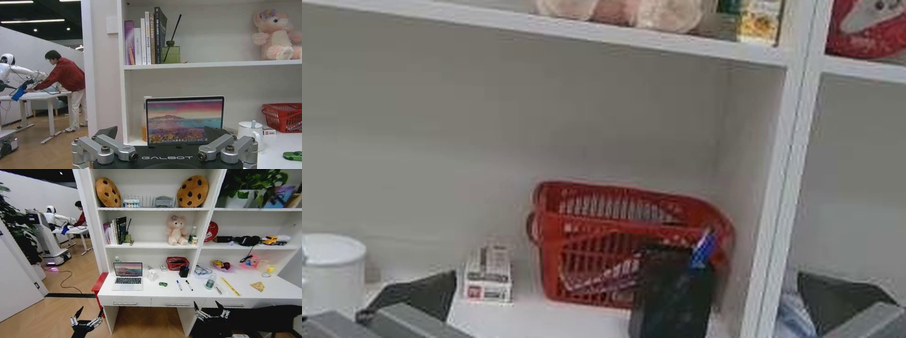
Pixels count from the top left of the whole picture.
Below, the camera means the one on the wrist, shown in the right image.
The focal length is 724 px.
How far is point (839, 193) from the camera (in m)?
1.068
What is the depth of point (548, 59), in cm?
100.9
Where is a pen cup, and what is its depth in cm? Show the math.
Location: (670, 298)
Edges: (633, 292), (712, 304)
Size in the image = √((712 - 633)² + (304 - 292)²) = 80 px
Physical size ≈ 8.4 cm
Distance = focal length · physical size / size in the image = 724 · 8.4 / 80 = 76.0 cm
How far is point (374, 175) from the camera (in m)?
1.018
